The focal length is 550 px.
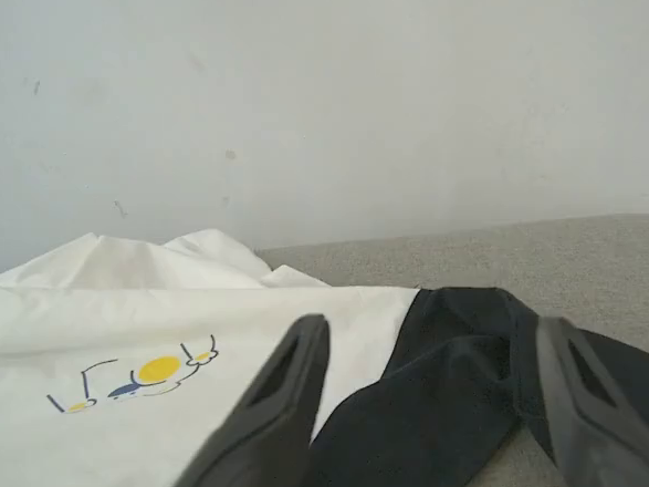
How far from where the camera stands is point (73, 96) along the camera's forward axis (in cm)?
55.0

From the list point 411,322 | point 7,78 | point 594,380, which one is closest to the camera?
point 594,380

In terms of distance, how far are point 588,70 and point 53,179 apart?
532 millimetres

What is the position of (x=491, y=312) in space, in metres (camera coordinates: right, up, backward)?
(0.097, -0.041, -0.311)

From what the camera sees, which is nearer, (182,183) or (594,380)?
(594,380)

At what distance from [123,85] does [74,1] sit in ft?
0.244

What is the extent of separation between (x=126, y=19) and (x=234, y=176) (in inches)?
6.39

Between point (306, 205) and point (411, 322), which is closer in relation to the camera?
point (411, 322)

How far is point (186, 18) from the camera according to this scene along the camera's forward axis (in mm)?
505

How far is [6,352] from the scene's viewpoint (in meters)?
0.370

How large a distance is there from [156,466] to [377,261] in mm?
219

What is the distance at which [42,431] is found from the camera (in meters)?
0.316

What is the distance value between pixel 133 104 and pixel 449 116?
29.4 cm

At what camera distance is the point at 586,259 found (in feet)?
1.309

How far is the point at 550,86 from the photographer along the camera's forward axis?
50.3 cm

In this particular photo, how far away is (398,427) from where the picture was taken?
0.255m

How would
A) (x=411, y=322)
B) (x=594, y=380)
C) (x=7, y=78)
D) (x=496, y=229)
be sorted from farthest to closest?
(x=7, y=78) > (x=496, y=229) > (x=411, y=322) > (x=594, y=380)

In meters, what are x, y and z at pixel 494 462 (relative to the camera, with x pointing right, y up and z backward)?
(0.081, -0.106, -0.252)

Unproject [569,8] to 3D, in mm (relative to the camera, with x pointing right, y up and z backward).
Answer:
(217, 212, -465)

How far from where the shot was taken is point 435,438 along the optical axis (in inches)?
9.99

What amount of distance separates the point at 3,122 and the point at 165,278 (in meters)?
0.276

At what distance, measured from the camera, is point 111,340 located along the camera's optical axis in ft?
1.195

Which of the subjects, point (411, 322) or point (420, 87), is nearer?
point (411, 322)
